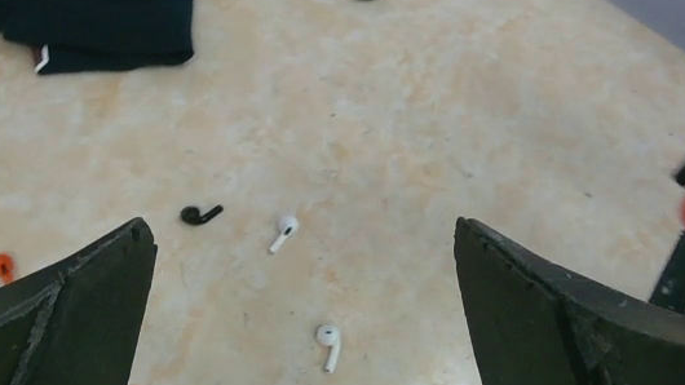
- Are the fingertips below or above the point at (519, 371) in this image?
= above
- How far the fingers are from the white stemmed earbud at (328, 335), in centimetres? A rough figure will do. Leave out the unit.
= 23
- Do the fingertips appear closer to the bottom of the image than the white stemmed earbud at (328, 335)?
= no
